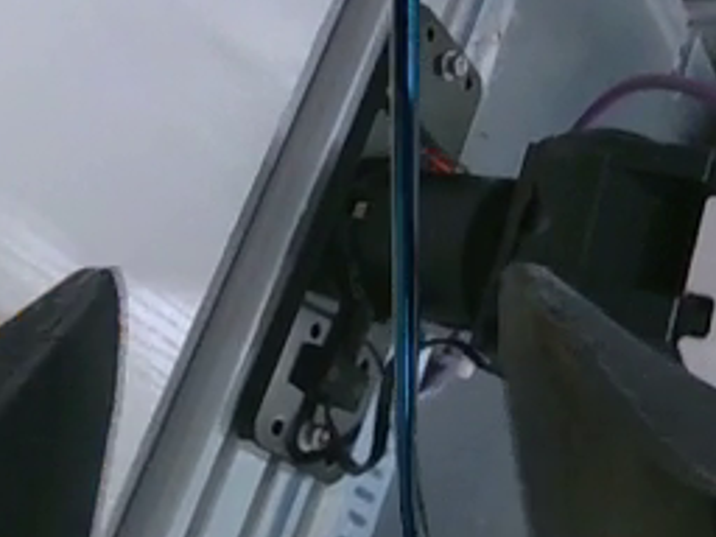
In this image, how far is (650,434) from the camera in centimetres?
9.0

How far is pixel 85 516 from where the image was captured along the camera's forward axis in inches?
5.08

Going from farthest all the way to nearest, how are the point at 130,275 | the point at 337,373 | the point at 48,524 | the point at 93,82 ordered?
1. the point at 337,373
2. the point at 130,275
3. the point at 93,82
4. the point at 48,524

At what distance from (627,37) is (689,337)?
36.9 centimetres

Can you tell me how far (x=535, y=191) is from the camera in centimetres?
38.2

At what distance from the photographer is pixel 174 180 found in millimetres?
369

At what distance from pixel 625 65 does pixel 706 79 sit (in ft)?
0.390

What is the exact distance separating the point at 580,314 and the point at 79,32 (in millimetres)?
241

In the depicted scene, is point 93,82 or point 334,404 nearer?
point 93,82

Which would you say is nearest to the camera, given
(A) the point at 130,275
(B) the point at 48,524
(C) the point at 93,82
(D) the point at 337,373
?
(B) the point at 48,524

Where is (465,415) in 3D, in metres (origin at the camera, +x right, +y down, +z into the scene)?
(0.053, 0.072, 0.563)

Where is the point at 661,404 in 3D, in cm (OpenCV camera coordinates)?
(2.6, 1.2, 9.8)

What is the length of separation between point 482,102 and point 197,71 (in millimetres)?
199

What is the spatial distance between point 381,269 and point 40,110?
163 millimetres

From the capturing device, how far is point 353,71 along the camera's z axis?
0.437m

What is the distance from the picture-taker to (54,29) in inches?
12.45

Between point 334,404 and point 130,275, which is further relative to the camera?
point 334,404

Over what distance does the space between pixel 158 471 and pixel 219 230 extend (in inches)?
3.43

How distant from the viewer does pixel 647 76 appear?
2.293 ft

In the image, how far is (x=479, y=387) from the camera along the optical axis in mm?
571

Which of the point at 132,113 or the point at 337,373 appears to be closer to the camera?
the point at 132,113

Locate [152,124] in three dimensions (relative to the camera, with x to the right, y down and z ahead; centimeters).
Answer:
(-6.8, -4.8, 35.6)

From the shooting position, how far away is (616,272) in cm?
36.2
